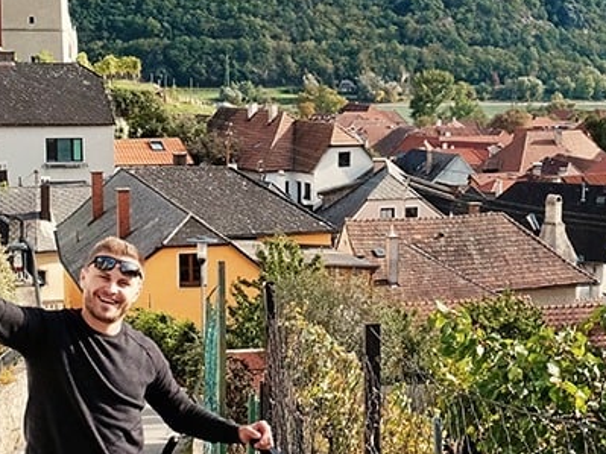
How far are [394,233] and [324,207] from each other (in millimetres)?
27856

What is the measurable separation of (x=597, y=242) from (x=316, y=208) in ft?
48.6

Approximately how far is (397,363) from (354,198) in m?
55.5

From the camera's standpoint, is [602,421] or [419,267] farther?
[419,267]

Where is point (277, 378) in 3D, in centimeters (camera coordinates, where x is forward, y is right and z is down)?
(649, -12, 72)

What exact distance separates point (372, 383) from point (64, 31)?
256ft

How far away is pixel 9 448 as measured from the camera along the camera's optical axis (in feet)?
46.5

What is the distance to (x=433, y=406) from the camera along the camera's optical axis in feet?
16.2

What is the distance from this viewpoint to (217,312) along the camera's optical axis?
8.10 meters

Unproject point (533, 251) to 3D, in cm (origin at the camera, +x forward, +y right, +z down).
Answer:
(4168, 712, 74)

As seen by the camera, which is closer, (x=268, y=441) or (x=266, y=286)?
(x=268, y=441)

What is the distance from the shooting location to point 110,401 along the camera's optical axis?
4677 millimetres

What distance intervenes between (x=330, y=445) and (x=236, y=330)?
19.9m

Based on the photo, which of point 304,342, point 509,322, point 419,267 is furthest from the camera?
point 419,267

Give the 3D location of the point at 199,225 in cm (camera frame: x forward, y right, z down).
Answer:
(3911, -288, -3)

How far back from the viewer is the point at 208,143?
79.2 meters

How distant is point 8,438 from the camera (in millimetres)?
14141

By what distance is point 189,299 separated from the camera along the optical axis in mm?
39130

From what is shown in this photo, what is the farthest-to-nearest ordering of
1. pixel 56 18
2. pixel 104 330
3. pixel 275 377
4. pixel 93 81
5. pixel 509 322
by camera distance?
pixel 56 18
pixel 93 81
pixel 509 322
pixel 275 377
pixel 104 330

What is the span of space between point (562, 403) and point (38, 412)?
3350 mm

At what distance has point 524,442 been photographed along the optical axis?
612 centimetres

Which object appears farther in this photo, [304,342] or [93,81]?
[93,81]

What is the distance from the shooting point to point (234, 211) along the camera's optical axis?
1872 inches
